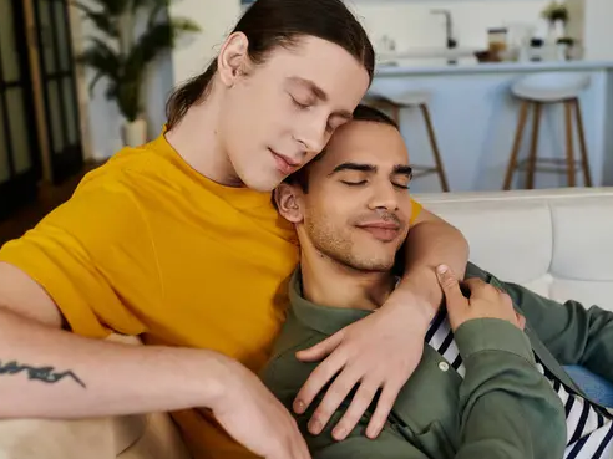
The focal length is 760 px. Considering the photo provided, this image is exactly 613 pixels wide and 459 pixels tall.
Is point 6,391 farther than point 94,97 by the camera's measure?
No

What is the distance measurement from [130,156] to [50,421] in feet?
1.64

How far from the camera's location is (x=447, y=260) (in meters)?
1.23

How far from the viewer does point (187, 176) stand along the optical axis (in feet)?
3.87

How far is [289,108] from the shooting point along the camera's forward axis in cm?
106

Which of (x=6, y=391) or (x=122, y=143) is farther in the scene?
(x=122, y=143)

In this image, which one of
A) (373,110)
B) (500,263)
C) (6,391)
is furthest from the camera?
(500,263)

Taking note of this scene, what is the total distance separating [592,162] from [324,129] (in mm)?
4147

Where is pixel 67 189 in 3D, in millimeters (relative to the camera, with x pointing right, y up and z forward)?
(-1924, 322, 6164)

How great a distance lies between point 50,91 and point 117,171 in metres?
5.68

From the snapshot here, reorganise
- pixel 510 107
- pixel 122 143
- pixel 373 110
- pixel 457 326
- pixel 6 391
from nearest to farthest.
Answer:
1. pixel 6 391
2. pixel 457 326
3. pixel 373 110
4. pixel 510 107
5. pixel 122 143

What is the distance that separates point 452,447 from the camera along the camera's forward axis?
40.7 inches

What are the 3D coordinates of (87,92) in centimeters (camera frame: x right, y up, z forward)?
(-214, 134, 746)

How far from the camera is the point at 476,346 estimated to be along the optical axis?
3.44 feet

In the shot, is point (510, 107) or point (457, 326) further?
point (510, 107)

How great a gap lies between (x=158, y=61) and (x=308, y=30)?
647 centimetres

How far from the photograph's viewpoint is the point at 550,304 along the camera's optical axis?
4.58ft

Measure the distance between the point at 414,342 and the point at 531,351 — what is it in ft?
0.61

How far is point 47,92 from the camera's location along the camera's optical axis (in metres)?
6.28

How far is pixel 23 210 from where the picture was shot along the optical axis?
5.39m

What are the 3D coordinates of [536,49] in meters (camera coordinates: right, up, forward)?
(1.56, 1.22, 5.09)

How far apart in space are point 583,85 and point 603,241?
3121 mm

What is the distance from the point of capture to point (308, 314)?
45.0 inches
